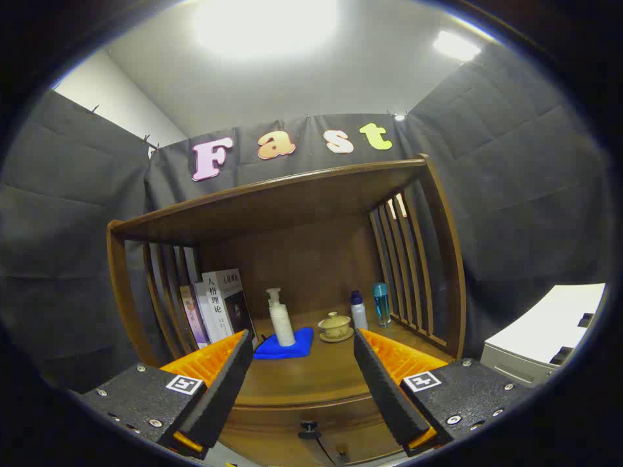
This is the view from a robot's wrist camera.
- pixel 338,365 camera depth: 347mm
- pixel 404,259 distance to camera: 447mm
- d(pixel 404,259, pixel 451,297): 186mm
- range to pixel 451,297: 266mm
- pixel 329,227 depth (from camera): 617mm
